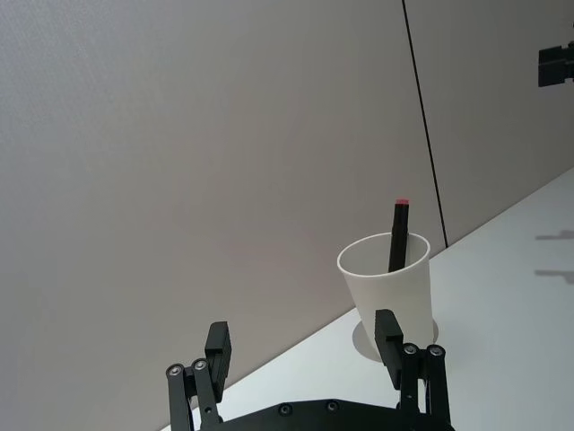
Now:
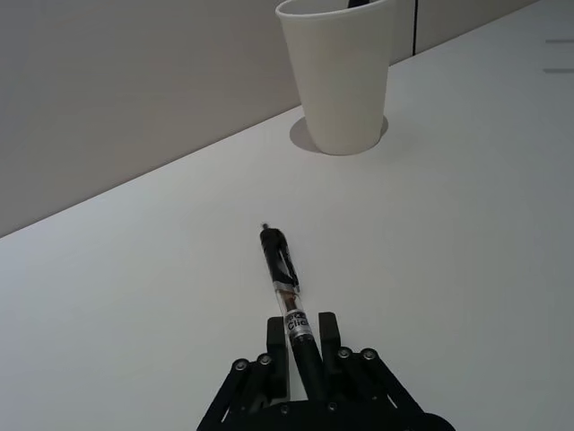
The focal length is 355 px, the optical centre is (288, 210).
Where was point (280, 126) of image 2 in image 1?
[343, 329]
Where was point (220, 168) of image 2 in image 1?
[298, 378]
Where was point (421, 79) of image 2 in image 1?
[458, 275]
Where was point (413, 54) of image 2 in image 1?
[447, 246]
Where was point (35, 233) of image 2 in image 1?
out of view
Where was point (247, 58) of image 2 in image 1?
[313, 279]
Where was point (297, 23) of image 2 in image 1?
[355, 279]
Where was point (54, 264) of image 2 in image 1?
out of view
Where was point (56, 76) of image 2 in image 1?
[178, 319]
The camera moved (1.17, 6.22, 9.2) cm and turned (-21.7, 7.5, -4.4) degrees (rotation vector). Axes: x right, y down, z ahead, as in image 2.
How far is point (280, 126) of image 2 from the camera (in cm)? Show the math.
In image 1: (343, 329)
Lens distortion: small
Corrected for the turn = (343, 329) rotated by (21.7, -7.5, 4.4) degrees = (290, 192)
Shift in y = 192 - 126 = 66 px
Pixels from centre = 192 - 210 = -18 px
Depth = (focal length * move down - pixels from centre * move ahead) / shift = (355 * 6.22 - (-18) * 9.2) / 66 = (2208.1 - (-165.6)) / 66 = 2373.7 / 66 = 36.0 cm
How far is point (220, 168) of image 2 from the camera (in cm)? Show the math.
In image 1: (298, 378)
Lens distortion: small
Corrected for the turn = (298, 378) rotated by (21.7, -7.5, 4.4) degrees = (245, 232)
Shift in y = 232 - 168 = 64 px
Pixels from centre = 232 - 210 = 22 px
Depth = (focal length * move down - pixels from centre * move ahead) / shift = (355 * 6.22 - 22 * 9.2) / 64 = (2208.1 - 202.4) / 64 = 2005.7 / 64 = 31.3 cm
